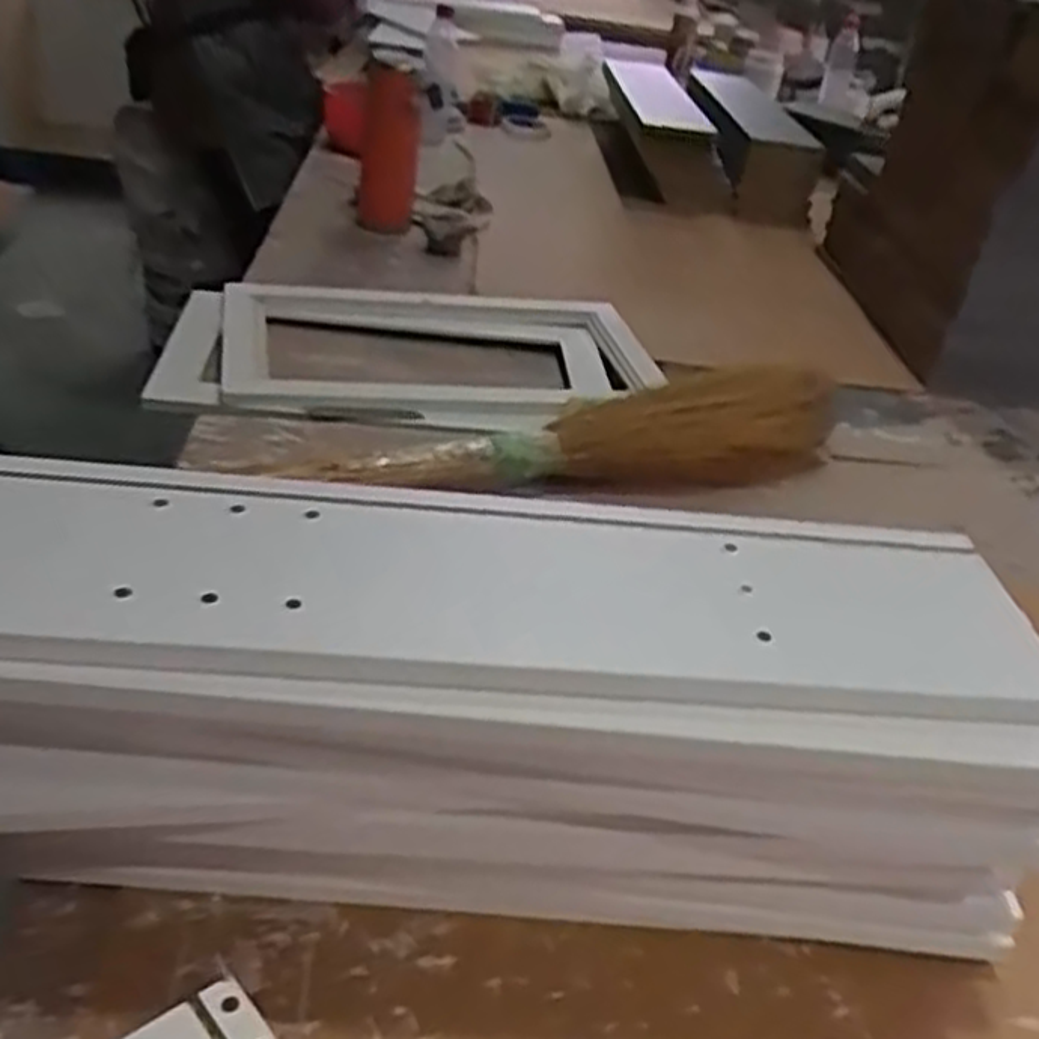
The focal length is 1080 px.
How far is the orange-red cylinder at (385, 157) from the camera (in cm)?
144.6
